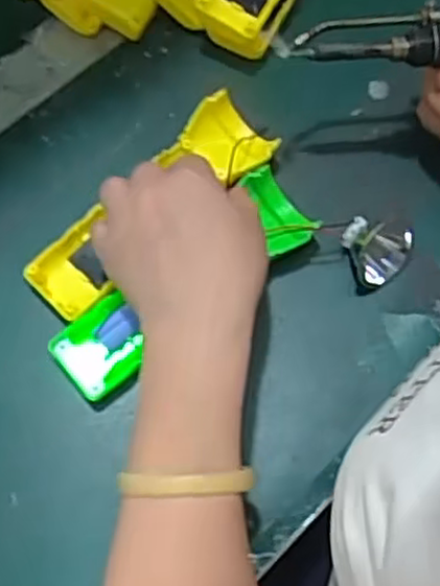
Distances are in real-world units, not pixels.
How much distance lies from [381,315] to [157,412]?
0.17m

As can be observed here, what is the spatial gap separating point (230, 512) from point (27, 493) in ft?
0.47

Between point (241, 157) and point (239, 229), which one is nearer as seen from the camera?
point (239, 229)

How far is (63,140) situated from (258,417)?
21.4cm

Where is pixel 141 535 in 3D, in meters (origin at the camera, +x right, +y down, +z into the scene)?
(-0.033, 0.103, 0.327)

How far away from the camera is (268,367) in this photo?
43.4 centimetres

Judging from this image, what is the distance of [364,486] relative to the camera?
28.8 cm

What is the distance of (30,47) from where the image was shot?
0.51m

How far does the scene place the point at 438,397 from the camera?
11.58 inches

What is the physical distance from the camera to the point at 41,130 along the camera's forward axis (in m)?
0.49

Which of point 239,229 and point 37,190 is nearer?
point 239,229

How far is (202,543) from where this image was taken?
32.3 centimetres

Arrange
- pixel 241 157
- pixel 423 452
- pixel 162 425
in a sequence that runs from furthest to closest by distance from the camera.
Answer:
pixel 241 157
pixel 162 425
pixel 423 452

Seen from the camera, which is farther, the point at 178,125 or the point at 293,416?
the point at 178,125

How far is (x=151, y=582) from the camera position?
0.32 metres

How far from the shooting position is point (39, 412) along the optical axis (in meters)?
0.44

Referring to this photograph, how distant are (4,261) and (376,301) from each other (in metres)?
0.22

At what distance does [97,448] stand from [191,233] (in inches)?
5.56

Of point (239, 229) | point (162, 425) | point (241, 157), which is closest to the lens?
point (162, 425)

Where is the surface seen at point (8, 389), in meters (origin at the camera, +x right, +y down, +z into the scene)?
(-0.120, 0.055, 0.444)

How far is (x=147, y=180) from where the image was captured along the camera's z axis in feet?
1.25

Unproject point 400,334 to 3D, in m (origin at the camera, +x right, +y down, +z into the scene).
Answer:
(0.106, 0.024, 0.439)

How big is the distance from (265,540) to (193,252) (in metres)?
0.16
